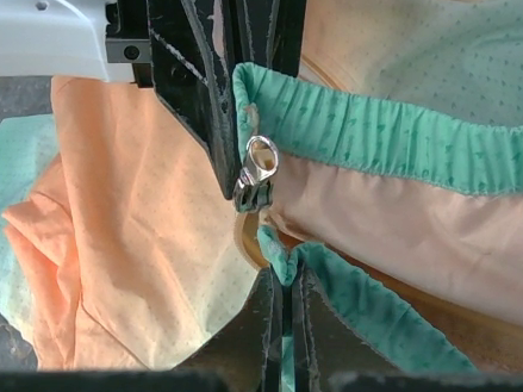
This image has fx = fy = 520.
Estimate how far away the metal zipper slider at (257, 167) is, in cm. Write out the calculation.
Actual size ≈ 2.2 cm
Opposite edges: (249, 212), (264, 135)
Apparent size = √((264 − 249)² + (212 − 135)²) = 78 px
Depth = focal length × actual size ÷ apparent size = 520 × 2.2 ÷ 78 = 14.7 cm
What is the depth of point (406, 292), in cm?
17.0
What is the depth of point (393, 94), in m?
0.26
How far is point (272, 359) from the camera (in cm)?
8.3
